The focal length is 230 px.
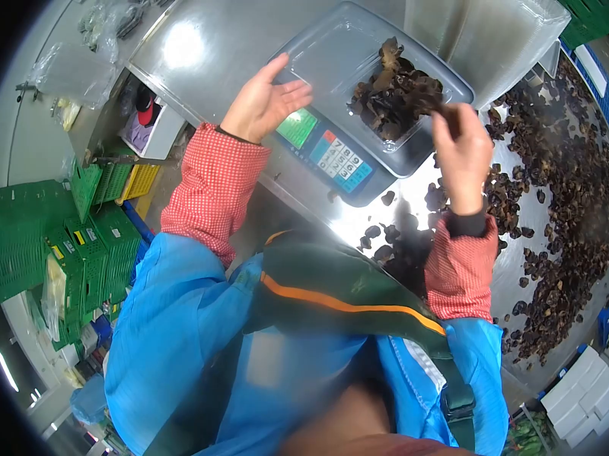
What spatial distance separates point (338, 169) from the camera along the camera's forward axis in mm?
433

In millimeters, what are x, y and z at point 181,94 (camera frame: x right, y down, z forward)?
(-349, -363, 503)

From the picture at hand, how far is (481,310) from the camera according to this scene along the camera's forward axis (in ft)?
0.812

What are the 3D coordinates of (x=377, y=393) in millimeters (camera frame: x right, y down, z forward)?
(53, 130, 142)

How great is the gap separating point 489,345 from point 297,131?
0.485 meters

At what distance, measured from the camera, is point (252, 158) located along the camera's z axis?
0.266m

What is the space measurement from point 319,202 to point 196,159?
1.043 feet

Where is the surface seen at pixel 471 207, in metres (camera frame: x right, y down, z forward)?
(0.197, -0.025, 0.226)

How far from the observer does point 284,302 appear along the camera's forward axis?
8.48 inches

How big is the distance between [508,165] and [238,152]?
59.7cm

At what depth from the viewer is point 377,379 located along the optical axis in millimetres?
155

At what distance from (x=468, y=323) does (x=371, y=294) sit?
0.158m

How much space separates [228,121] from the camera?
9.86 inches

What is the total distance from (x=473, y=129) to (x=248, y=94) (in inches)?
10.29

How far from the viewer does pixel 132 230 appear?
1.250 metres

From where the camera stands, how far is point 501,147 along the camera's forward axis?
0.394 meters

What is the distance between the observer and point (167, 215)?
0.924 ft
